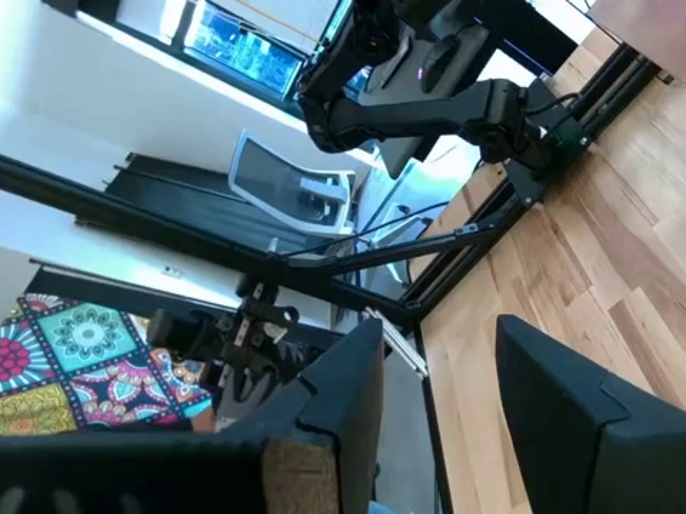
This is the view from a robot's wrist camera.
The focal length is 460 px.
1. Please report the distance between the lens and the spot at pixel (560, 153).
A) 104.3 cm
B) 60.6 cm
B
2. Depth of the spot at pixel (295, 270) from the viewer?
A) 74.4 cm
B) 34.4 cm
A
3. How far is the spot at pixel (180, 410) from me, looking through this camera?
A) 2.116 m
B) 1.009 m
A
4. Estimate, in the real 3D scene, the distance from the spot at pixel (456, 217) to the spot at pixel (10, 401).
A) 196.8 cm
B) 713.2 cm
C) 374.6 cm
A
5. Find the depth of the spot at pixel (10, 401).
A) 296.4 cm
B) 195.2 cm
B
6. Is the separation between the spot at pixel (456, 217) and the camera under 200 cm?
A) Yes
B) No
A
